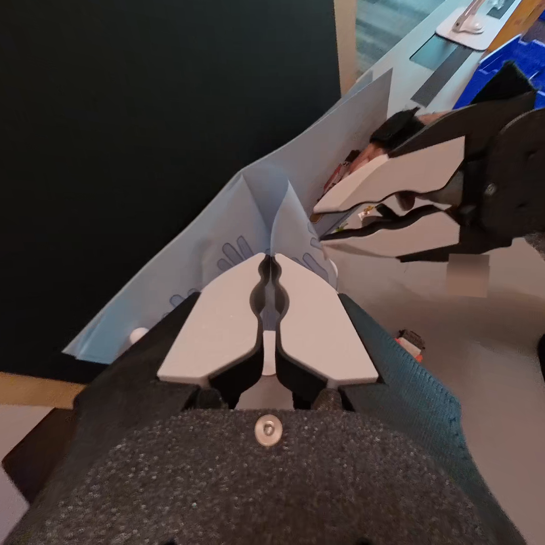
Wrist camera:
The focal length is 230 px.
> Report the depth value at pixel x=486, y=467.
Around 12.3 inches.
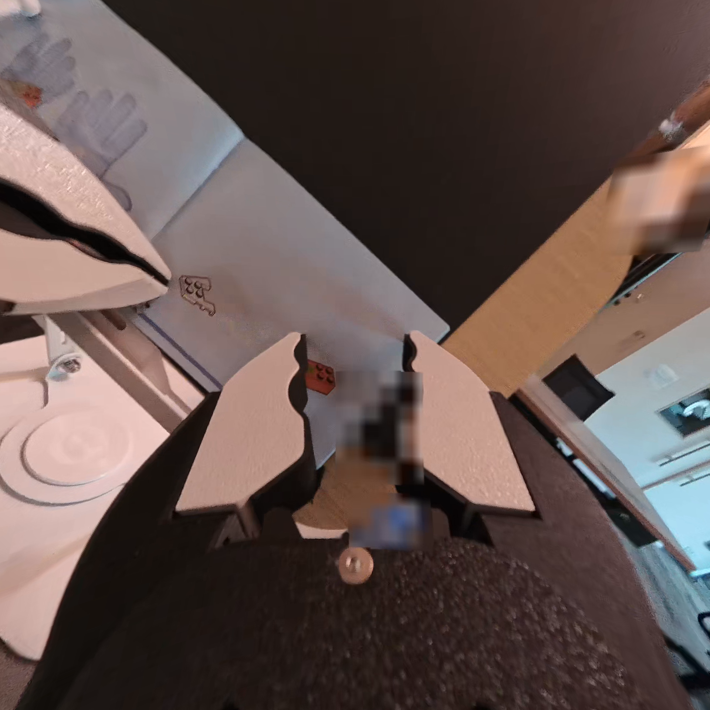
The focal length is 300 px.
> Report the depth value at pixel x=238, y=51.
Around 5.5 inches.
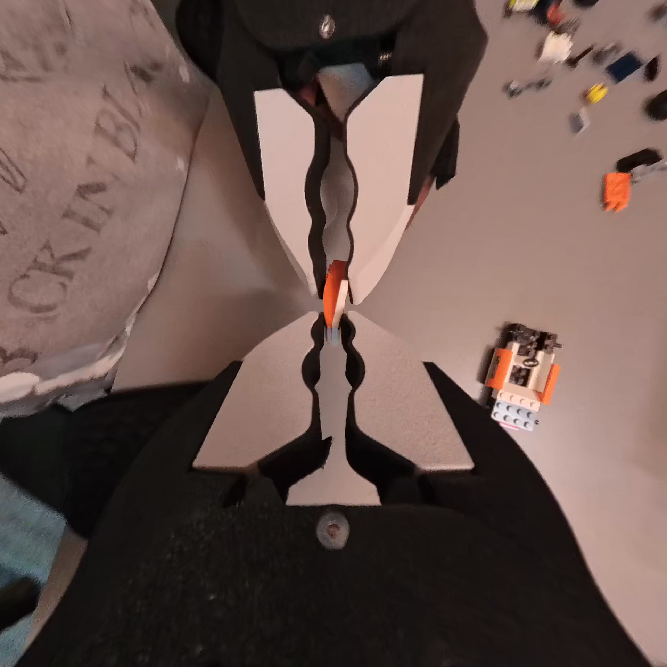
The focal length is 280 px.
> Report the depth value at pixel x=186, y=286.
Around 10.3 inches.
